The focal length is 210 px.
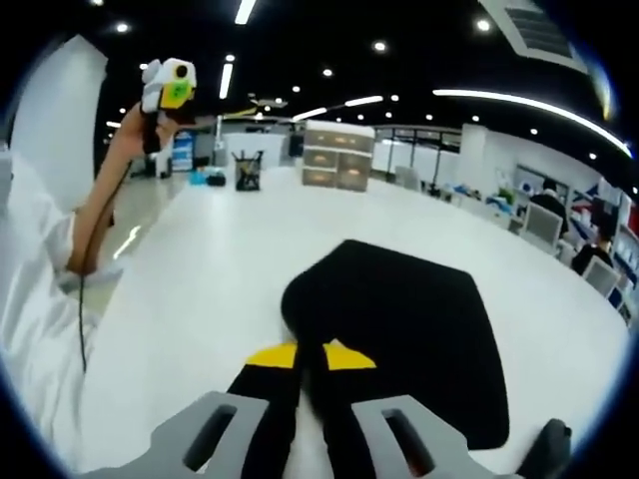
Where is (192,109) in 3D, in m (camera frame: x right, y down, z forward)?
(-0.157, -0.177, 0.195)

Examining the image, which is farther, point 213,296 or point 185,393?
point 213,296

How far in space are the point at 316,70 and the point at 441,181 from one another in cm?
430.8

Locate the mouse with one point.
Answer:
(547, 447)

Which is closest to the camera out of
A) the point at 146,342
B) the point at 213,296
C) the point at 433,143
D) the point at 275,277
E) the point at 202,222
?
the point at 146,342

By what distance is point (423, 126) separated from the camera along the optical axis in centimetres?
459.4

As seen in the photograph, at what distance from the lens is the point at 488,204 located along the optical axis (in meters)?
1.941

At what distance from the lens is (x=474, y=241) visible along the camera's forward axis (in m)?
0.399

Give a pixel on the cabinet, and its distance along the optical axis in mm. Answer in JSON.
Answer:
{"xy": [338, 155], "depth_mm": 649}

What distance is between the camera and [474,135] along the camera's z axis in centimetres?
345.1

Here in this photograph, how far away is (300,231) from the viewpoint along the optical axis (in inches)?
13.13

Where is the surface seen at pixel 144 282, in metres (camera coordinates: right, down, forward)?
(-0.180, 0.038, 0.168)

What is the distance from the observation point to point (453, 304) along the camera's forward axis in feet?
0.564

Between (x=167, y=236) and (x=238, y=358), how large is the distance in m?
0.253

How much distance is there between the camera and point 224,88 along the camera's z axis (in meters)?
3.559

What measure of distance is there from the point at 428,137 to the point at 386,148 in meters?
1.524

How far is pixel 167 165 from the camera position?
5.795 m

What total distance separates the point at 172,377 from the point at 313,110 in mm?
6767

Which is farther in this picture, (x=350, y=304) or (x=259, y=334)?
(x=350, y=304)

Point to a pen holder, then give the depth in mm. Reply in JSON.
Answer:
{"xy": [247, 170], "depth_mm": 582}
